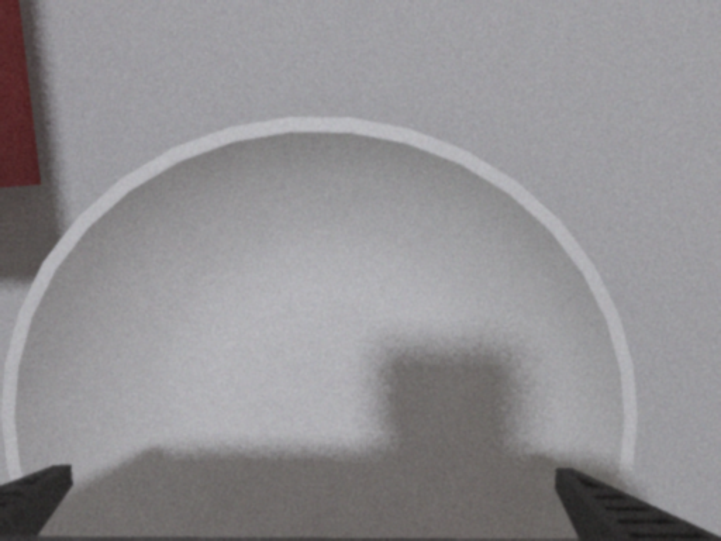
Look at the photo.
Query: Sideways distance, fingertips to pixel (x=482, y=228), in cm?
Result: right 4 cm
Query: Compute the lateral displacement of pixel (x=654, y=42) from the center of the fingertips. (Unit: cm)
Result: right 9 cm
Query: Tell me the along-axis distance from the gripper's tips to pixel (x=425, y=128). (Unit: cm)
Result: approximately 5 cm
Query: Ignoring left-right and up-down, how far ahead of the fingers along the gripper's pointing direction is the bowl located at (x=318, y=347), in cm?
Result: approximately 5 cm
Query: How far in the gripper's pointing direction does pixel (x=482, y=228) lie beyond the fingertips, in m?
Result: approximately 0.03 m
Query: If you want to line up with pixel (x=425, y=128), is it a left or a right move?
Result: right
